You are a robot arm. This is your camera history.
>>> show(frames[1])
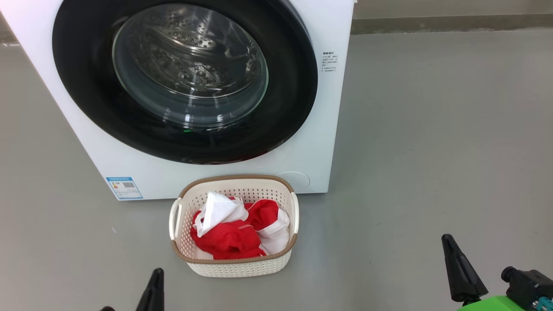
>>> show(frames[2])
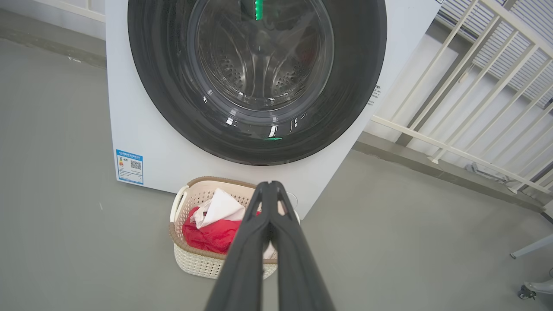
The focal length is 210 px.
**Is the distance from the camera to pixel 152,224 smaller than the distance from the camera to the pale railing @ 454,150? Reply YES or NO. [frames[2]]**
YES

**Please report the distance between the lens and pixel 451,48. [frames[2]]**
Roughly 140.5 cm

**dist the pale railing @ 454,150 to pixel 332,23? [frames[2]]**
Roughly 191.2 cm

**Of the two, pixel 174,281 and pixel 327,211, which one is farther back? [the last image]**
Pixel 327,211

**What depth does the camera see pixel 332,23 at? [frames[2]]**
Roughly 39.3 cm

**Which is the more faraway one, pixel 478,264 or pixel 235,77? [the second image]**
Pixel 478,264

